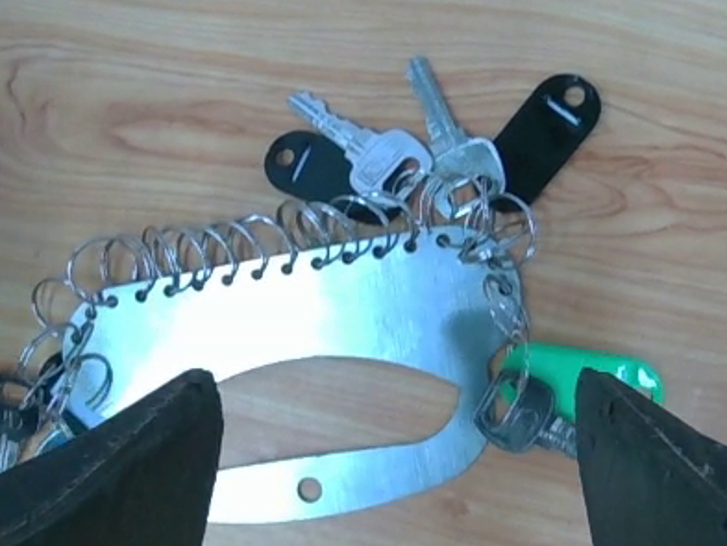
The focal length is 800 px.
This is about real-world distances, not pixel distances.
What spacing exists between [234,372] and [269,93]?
0.09 metres

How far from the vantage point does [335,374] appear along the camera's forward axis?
0.833 feet

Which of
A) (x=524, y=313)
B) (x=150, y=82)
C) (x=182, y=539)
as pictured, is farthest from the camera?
(x=150, y=82)

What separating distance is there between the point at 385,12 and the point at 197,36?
6.5 cm

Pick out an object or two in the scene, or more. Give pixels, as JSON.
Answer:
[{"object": "green-headed key", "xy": [576, 369]}, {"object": "keyring", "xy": [308, 308]}]

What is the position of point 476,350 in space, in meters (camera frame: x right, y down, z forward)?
(0.035, 0.024, 0.243)

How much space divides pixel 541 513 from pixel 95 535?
0.17 m

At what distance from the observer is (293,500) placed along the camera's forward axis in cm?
25.3

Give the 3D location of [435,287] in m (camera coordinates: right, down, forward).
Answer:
(0.023, 0.005, 0.247)

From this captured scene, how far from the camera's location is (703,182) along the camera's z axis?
23.5 centimetres

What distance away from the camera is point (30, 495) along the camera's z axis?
90 mm

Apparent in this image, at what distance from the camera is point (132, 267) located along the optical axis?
0.27 meters

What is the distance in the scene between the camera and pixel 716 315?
231 millimetres

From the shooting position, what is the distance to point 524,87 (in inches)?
9.77

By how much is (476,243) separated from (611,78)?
0.216 feet

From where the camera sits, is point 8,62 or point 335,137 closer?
point 335,137

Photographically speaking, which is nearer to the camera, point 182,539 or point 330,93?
point 182,539

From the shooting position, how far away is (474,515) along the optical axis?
242 millimetres
